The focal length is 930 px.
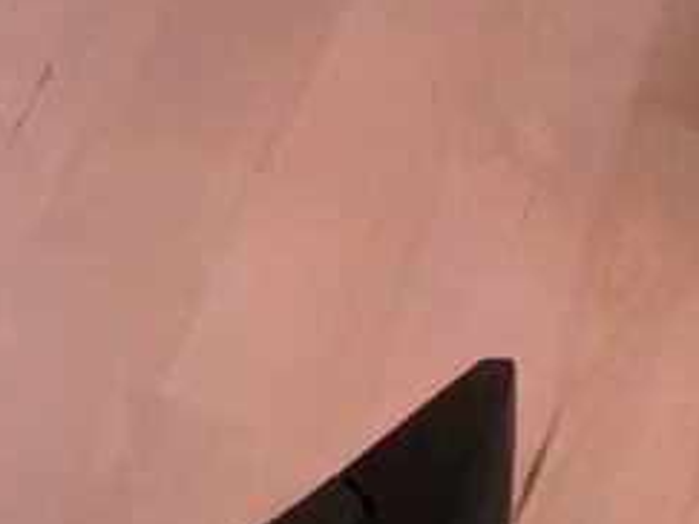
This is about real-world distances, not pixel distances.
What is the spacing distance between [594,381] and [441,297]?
0.158ft

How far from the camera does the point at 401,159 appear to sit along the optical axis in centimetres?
27.4

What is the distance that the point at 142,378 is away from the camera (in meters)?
0.251

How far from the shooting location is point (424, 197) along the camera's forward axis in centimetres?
27.0

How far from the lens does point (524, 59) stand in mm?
287

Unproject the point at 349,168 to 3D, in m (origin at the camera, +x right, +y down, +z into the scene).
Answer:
(0.001, -0.027, 0.273)

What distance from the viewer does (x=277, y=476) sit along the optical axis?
0.795ft

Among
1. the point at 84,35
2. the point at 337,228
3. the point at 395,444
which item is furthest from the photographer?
the point at 84,35

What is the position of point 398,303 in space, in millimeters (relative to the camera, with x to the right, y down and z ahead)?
(14, 11, 259)

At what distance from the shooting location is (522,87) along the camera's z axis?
283 millimetres

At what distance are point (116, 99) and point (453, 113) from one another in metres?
0.096

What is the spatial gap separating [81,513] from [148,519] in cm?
1.5

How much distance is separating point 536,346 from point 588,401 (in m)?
0.021

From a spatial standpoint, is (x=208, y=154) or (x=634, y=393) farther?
(x=208, y=154)

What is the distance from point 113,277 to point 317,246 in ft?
0.174

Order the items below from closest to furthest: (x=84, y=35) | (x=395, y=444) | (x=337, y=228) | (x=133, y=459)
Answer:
(x=395, y=444), (x=133, y=459), (x=337, y=228), (x=84, y=35)

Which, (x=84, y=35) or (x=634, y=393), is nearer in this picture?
(x=634, y=393)

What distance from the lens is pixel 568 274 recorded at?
26.2cm

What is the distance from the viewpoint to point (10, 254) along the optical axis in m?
0.262

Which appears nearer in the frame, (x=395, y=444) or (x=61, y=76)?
(x=395, y=444)

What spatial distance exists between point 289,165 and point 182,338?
5.7 centimetres

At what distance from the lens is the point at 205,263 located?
0.262 meters

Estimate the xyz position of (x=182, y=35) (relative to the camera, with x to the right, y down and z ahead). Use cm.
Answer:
(-4.7, -6.7, 28.7)
